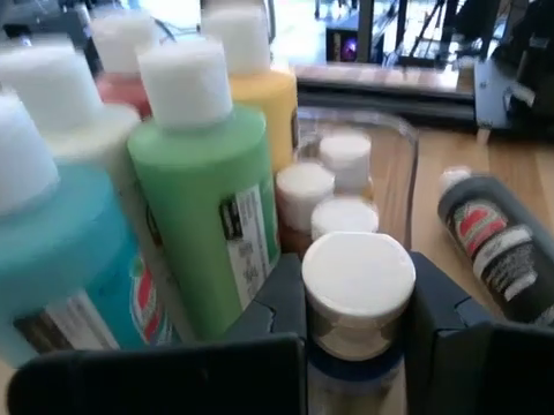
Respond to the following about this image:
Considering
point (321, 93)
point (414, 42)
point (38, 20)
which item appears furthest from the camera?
point (38, 20)

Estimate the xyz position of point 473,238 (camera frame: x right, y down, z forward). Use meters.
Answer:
(0.123, 0.019, 0.222)

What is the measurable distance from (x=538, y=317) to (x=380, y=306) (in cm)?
14.4

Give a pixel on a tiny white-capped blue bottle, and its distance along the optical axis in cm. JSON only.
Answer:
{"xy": [359, 277], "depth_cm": 8.5}

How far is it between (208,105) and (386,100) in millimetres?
368

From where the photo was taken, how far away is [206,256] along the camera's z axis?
5.57 inches

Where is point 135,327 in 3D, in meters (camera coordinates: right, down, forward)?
(-0.044, 0.038, 0.122)

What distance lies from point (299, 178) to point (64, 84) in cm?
9.3

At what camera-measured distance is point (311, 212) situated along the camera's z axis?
0.157m

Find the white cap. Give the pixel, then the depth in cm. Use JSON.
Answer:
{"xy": [344, 344], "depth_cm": 8.4}

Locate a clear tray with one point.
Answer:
(391,125)

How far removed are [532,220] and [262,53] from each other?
0.596 ft

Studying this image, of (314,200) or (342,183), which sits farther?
(342,183)

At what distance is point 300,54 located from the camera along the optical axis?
2960 millimetres

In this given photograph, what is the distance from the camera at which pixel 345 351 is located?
0.085m

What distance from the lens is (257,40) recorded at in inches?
6.19

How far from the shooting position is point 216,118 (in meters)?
0.124

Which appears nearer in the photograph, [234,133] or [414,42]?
[234,133]

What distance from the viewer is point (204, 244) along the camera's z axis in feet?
0.453

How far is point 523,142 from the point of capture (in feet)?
1.180
